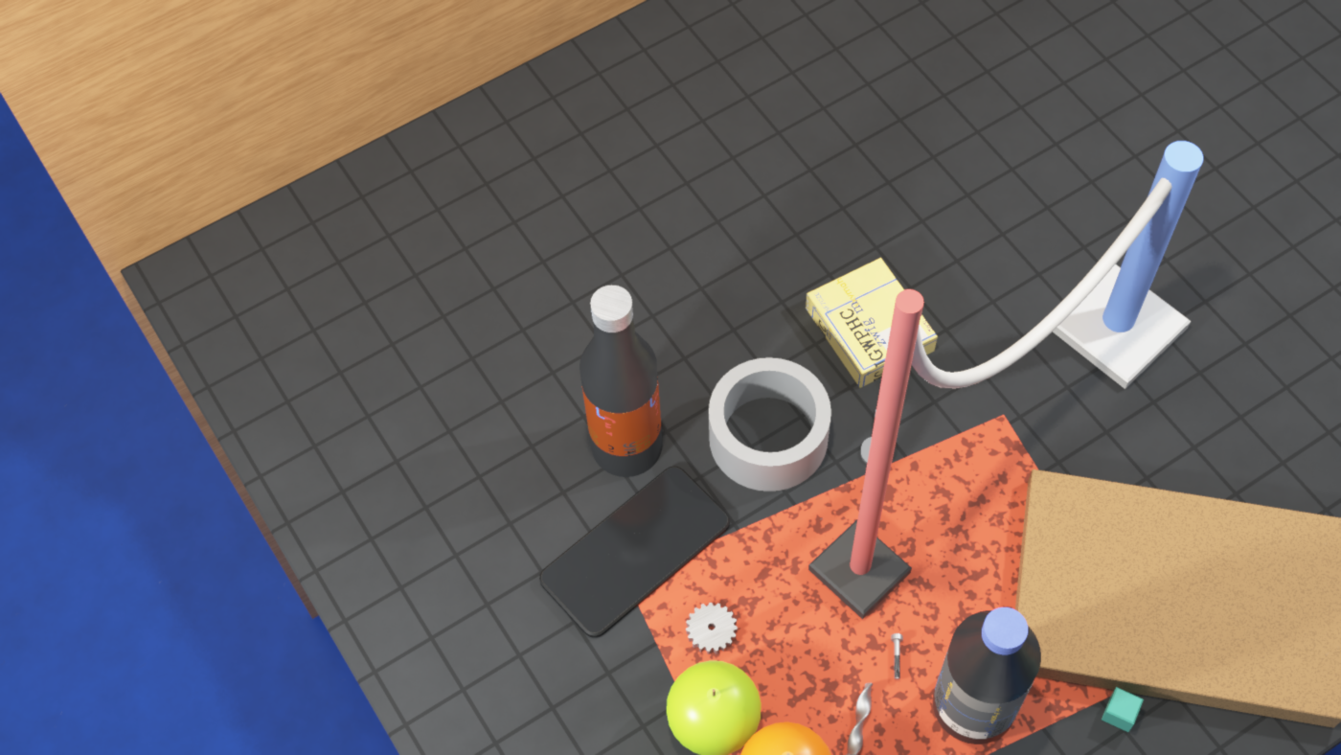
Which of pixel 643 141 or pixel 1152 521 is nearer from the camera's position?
pixel 1152 521

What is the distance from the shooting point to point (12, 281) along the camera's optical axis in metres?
2.565

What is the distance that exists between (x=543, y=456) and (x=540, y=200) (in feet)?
0.858

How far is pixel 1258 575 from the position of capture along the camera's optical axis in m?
1.338

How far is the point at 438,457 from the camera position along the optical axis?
1.434 meters

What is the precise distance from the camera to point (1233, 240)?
1517 mm

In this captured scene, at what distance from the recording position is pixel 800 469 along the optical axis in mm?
1389

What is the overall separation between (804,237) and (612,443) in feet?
0.967

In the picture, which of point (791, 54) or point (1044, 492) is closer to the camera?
point (1044, 492)

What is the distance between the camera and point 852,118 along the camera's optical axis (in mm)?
1593

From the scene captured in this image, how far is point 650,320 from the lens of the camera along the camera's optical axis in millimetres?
1493

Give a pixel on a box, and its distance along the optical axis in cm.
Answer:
(1184,597), 133.1 cm

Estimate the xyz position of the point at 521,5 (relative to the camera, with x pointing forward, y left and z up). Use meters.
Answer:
(1.569, 0.138, 0.344)

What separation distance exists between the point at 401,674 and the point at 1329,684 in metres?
0.716

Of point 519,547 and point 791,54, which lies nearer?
point 519,547

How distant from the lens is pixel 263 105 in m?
1.477

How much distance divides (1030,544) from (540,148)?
0.583m

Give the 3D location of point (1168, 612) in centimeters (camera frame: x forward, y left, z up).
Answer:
(132.5, -38.8, -18.4)
